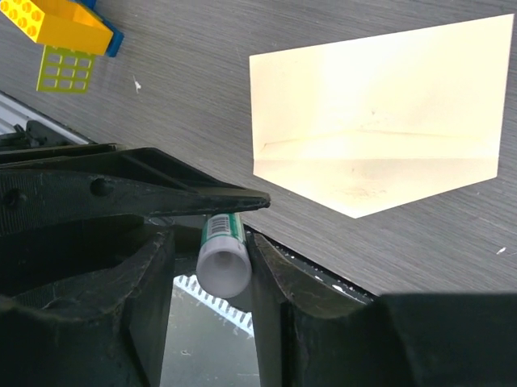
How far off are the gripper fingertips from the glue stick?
approximately 2.7 cm
